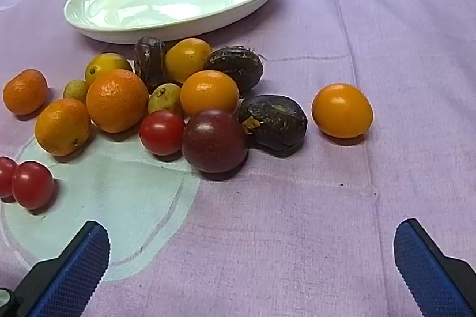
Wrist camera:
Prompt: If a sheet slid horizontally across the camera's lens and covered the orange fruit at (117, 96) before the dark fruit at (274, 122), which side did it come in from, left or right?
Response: Left

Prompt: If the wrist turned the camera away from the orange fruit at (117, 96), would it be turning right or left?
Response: Right

